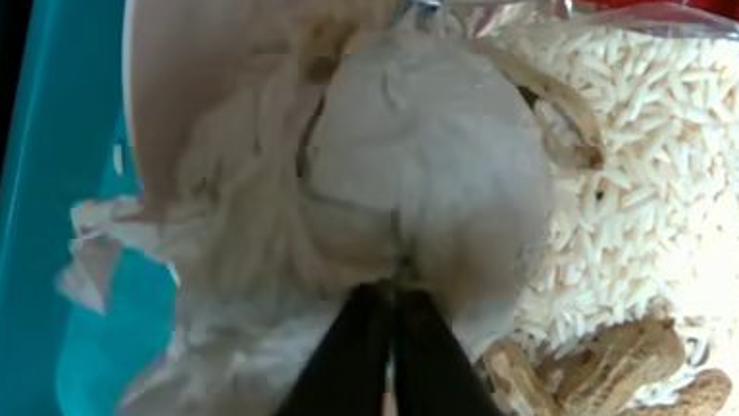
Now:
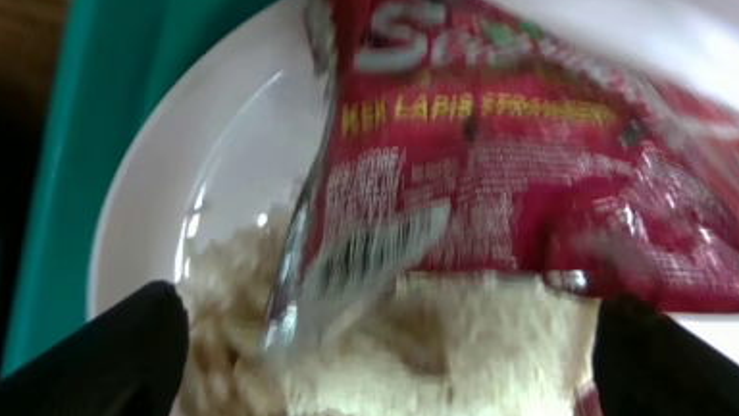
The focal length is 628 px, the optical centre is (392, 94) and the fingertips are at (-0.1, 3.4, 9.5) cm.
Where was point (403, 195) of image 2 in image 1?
out of view
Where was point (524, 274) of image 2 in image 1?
[711, 21]
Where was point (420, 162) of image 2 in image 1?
out of view
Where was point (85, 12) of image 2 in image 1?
out of view
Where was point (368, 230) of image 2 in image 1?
out of view
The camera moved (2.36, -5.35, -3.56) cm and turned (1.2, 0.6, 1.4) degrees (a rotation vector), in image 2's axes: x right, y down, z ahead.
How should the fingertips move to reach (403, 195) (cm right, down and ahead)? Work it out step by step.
Same point in image 1: out of view, so can't triangulate
Depth ~ 11.1 cm
Right of the camera = (x - centre x) * depth / focal length = (403 - 392) * 11.1 / 628 = 0.2 cm
Down from the camera = (y - centre y) * depth / focal length = (195 - 94) * 11.1 / 628 = 1.8 cm
From the fingertips = (right, down, depth) - fingertips = (0.2, 1.8, 11.1) - (-0.1, 3.4, 9.5) = (0.3, -1.6, 1.6) cm
Would closing now pinch that exact spot? no
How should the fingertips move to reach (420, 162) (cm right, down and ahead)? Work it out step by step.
Same point in image 1: out of view, so can't triangulate
Depth ~ 11.0 cm
Right of the camera = (x - centre x) * depth / focal length = (420 - 392) * 11.0 / 628 = 0.5 cm
Down from the camera = (y - centre y) * depth / focal length = (162 - 94) * 11.0 / 628 = 1.2 cm
From the fingertips = (right, down, depth) - fingertips = (0.5, 1.2, 11.0) - (-0.1, 3.4, 9.5) = (0.6, -2.2, 1.5) cm
Would closing now pinch that exact spot? no
